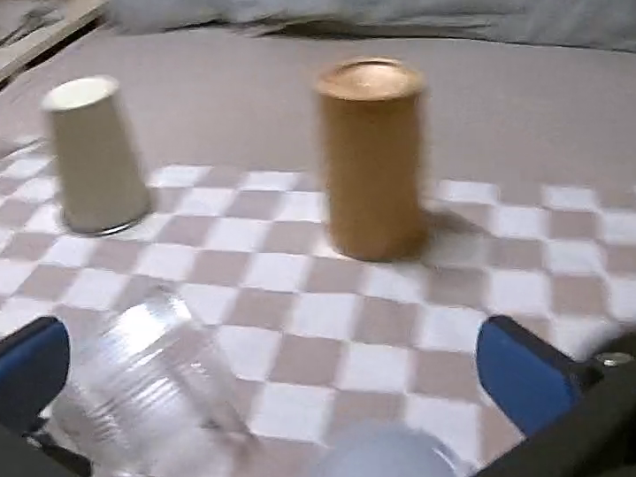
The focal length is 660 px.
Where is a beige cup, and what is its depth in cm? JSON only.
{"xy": [104, 194], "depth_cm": 49.8}
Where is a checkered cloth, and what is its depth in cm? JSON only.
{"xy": [331, 342], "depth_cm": 38.1}
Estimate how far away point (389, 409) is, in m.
0.330
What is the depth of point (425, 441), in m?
0.253
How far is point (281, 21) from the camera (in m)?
1.063
